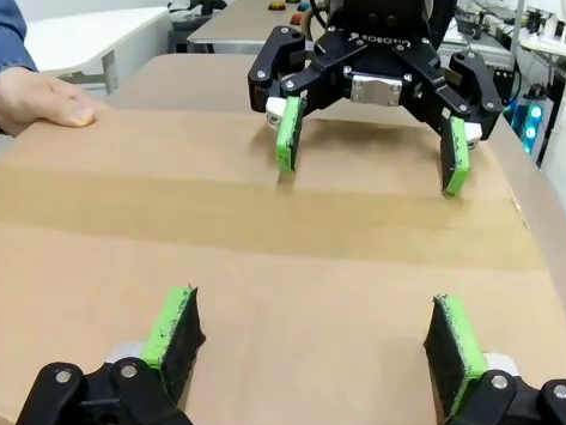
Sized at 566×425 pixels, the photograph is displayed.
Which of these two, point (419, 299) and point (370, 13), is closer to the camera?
point (419, 299)

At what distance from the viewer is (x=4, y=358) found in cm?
13.9

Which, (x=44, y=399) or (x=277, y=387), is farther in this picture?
(x=277, y=387)

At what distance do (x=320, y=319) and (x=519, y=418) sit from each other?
9.1 cm

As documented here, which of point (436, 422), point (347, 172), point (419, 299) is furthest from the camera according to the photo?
point (347, 172)

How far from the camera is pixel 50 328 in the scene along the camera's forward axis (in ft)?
0.501

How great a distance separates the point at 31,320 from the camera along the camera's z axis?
157 millimetres

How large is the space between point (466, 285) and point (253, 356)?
0.099 m

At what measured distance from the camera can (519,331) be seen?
0.504ft

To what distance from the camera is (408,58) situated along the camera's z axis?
0.251 meters

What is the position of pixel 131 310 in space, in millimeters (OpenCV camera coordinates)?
(-61, 39, 163)

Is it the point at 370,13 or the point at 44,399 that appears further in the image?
the point at 370,13

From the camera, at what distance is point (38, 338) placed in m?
0.148

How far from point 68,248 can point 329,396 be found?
142 mm

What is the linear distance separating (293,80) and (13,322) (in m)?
0.197

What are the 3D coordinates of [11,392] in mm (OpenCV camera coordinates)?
(-98, 64, 125)

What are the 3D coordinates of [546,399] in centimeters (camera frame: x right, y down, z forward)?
(6.2, 4.5, 8.3)

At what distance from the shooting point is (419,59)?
0.824 ft

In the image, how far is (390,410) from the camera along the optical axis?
0.428ft

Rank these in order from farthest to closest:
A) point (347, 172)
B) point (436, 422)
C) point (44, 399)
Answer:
point (347, 172) → point (436, 422) → point (44, 399)

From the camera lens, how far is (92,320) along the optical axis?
0.517ft

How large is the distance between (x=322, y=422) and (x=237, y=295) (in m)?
0.065

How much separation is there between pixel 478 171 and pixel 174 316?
0.208m
